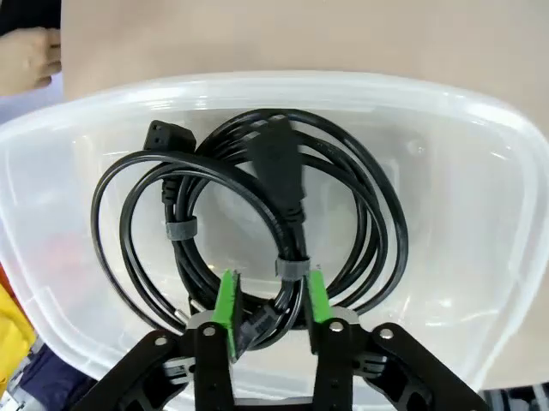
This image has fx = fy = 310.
the depth at the spot at pixel (x=458, y=14)? Use cm.
Answer: 14.4
What's the distance between the spot at pixel (x=144, y=57) and the spot at pixel (x=150, y=223)? Use cm.
Answer: 14.0
Does the spot at pixel (x=76, y=107) sit beyond the 27 cm mark from the camera? (Y/N)
Answer: N
What's the distance to the spot at pixel (x=44, y=377) from the camera position? Use cm.
Answer: 185.9
Report the depth value at the spot at pixel (x=278, y=366). Use cm.
Answer: 30.4
how far away is the spot at pixel (x=144, y=57) from the camera in this shot
Use cm.
Answer: 20.5
Give me the depth of the spot at pixel (x=7, y=189). Use cm.
Answer: 17.0
Tell me the distance from the viewpoint to the spot at pixel (x=150, y=223). Use cm.
Answer: 25.9
